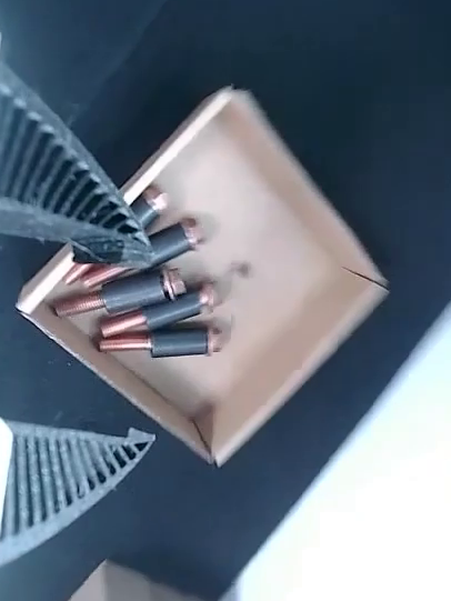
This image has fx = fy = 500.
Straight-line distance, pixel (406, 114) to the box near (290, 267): 13cm.
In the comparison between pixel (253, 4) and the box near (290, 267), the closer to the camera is pixel (253, 4).
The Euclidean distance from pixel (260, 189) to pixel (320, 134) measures 6cm.
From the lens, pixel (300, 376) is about 33cm away.
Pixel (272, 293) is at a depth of 35cm.
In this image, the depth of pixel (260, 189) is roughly 32cm.
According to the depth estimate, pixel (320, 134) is 33cm from the camera.
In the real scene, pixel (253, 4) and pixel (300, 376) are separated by 23cm, point to point.
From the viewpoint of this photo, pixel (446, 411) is 37cm away.
